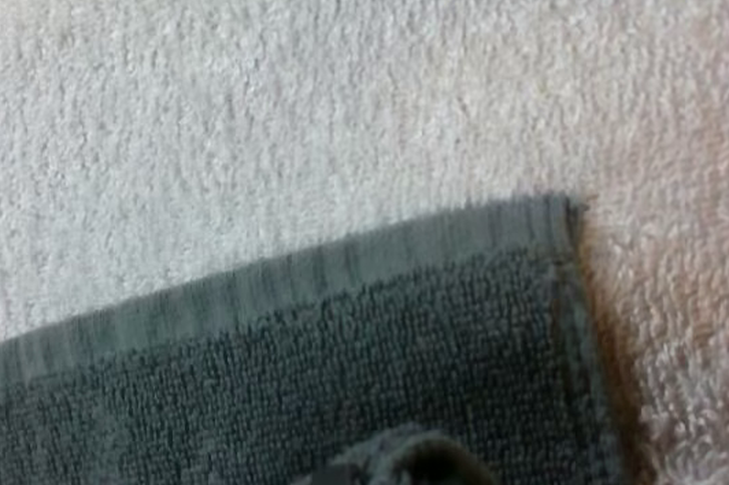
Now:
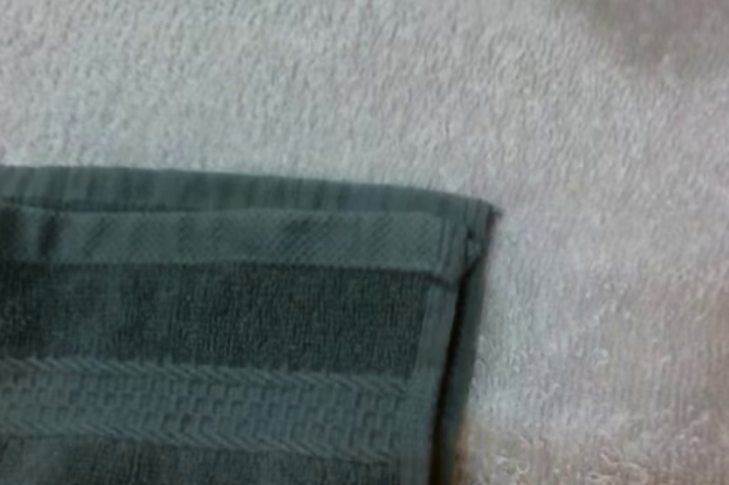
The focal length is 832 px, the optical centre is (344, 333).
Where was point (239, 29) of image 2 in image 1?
[142, 80]
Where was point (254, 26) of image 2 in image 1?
[158, 68]
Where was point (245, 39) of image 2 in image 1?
[155, 89]
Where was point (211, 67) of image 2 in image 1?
[130, 145]
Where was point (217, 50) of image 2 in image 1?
[127, 118]
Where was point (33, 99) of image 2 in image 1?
out of view
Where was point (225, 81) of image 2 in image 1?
[152, 157]
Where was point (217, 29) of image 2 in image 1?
[117, 91]
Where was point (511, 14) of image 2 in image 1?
out of view
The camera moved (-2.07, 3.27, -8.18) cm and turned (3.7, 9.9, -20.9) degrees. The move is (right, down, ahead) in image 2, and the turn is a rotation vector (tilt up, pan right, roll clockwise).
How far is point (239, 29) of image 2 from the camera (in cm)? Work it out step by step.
Match in image 1: (142, 80)
Lens distortion: small
Without the rotation = (142, 80) rotated by (-3.7, -9.9, 20.9) degrees = (90, 43)
Disparity in x = 90 - 239 = -149 px
Pixels from centre = 90 - 344 = -254 px
Depth = (focal length * move right - pixels from centre * move ahead) / disparity = (832 * (-2.07) - (-254) * (-8.18)) / (-149) = (-1722.24 - 2077.72) / (-149) = -3799.96 / (-149) = 25.5 cm
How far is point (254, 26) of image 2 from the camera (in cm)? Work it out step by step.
Match in image 1: (158, 68)
Lens distortion: small
Without the rotation = (158, 68) rotated by (-3.7, -9.9, 20.9) degrees = (111, 39)
Disparity in x = 111 - 254 = -143 px
Pixels from centre = 111 - 344 = -233 px
Depth = (focal length * move right - pixels from centre * move ahead) / disparity = (832 * (-2.07) - (-233) * (-8.18)) / (-143) = (-1722.24 - 1905.94) / (-143) = -3628.18 / (-143) = 25.4 cm
